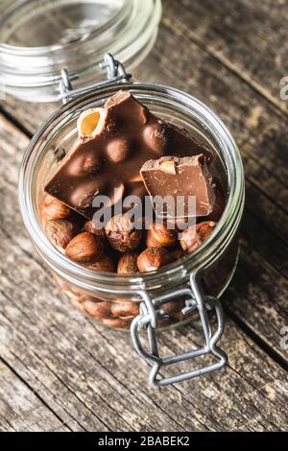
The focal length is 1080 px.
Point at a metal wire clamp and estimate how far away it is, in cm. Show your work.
Location: (152, 323)
Edge pixels: (151, 383), (201, 294)
Size in pixels = sqrt((201 - 151)^2 + (383 - 294)^2) = 102 px
Real size ≈ 4.5 cm
Distance from the camera = focal length * real size / size in pixels = 1080 * 4.5 / 102 = 47.6 cm
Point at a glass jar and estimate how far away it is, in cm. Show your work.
Location: (163, 282)
Edge pixels: (100, 86), (189, 377)
Size in pixels = sqrt((189 - 100)^2 + (377 - 86)^2) = 304 px
Real size ≈ 14.0 cm
Distance from the camera = focal length * real size / size in pixels = 1080 * 14.0 / 304 = 49.7 cm
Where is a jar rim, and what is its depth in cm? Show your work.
Location: (161, 272)
Edge pixels: (29, 230), (242, 169)
Size in pixels = sqrt((242 - 29)^2 + (230 - 169)^2) = 222 px
Real size ≈ 9.9 cm
Distance from the camera = focal length * real size / size in pixels = 1080 * 9.9 / 222 = 48.2 cm
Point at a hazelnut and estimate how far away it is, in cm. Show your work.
Location: (85, 248)
Edge pixels: (65, 251), (103, 246)
Size in pixels = sqrt((103 - 65)^2 + (251 - 246)^2) = 38 px
Real size ≈ 1.7 cm
Distance from the camera = focal length * real size / size in pixels = 1080 * 1.7 / 38 = 48.3 cm
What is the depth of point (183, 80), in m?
0.61
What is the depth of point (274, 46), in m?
0.61
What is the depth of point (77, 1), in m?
0.65
